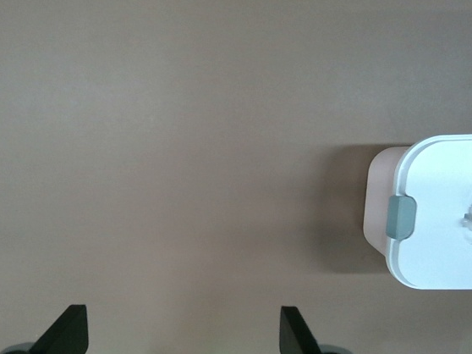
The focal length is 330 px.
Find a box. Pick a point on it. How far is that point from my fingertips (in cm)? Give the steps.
Where the fingertips would meet: pixel (183, 324), depth: about 16.4 cm
Box: pixel (438, 239), depth: about 48.7 cm
Forward = object depth - fingertip depth = 48.7 - 16.4 = 32.3 cm
Right of the fingertips: about 36.2 cm
Down from the fingertips: about -0.4 cm
Distance = sqrt(forward^2 + right^2 + down^2) = sqrt(32.3^2 + 36.2^2 + (-0.4)^2) = 48.5 cm
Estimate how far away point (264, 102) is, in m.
0.59
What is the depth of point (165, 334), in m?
0.68
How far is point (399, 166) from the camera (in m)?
0.47
